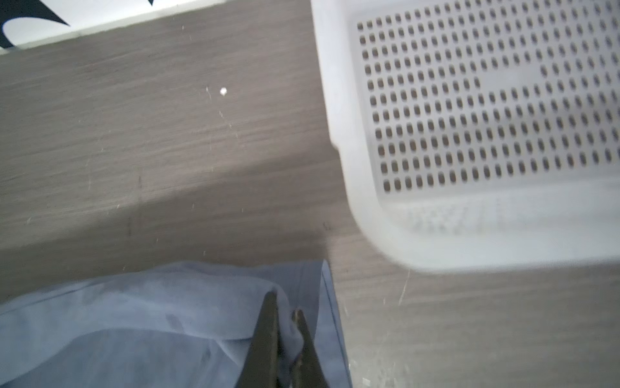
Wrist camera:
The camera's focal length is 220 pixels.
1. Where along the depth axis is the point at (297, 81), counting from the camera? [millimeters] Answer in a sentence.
Its depth is about 229mm.
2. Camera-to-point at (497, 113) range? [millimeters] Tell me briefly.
198mm from the camera.
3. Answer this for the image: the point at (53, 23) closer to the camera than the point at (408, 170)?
no
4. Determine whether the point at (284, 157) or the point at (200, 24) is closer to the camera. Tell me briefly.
Going with the point at (284, 157).
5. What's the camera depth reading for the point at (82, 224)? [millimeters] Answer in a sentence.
I'd estimate 240mm.
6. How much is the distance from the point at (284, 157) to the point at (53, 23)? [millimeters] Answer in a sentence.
That's roughly 353mm.
